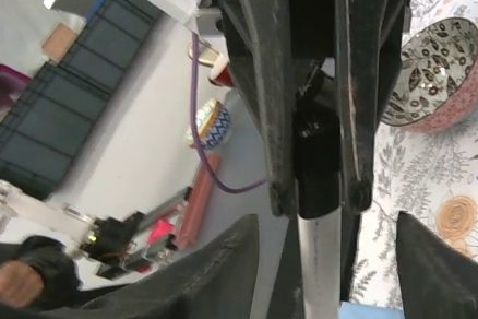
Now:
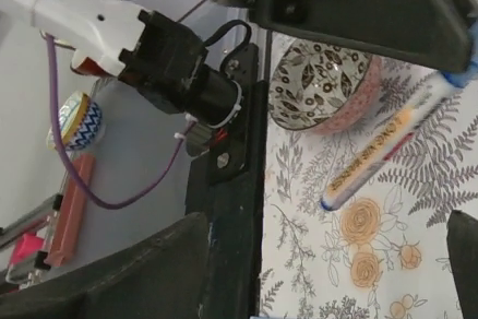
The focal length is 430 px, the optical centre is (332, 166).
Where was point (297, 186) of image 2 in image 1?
[397, 183]
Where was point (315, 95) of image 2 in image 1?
[421, 98]
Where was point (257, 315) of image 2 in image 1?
[348, 301]
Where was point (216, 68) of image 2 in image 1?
[331, 77]
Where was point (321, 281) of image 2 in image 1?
hidden
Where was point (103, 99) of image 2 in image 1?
[232, 107]
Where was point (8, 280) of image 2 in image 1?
[144, 257]
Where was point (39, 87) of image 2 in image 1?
[182, 101]
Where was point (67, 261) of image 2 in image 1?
[190, 244]
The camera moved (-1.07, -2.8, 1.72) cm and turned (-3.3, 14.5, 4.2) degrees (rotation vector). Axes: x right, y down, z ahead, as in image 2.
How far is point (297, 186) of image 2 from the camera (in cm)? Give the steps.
Match in image 1: (397, 183)
Lens distortion: small
Without the rotation = (397, 183) rotated by (3.3, -14.5, -4.2) degrees = (288, 157)
Parallax in y = 157 - 186 = -29 px
Pixels from centre = 157 - 166 = -9 px
Depth = (focal length · move down - pixels from centre · move ahead) / parallax = (430 · (-2.8) - (-9) · 1.72) / (-29) = (-1204 - (-15.48)) / (-29) = -1188.52 / (-29) = 41.0 cm
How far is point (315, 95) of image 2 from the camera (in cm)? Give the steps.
Match in image 1: (421, 98)
Lens distortion: small
Without the rotation = (421, 98) rotated by (3.3, -14.5, -4.2) degrees = (305, 71)
Parallax in y = 71 - 95 = -24 px
Pixels from centre = 71 - 166 = -95 px
Depth = (focal length · move down - pixels from centre · move ahead) / parallax = (430 · (-2.8) - (-95) · 1.72) / (-24) = (-1204 - (-163.4)) / (-24) = -1040.6 / (-24) = 43.4 cm
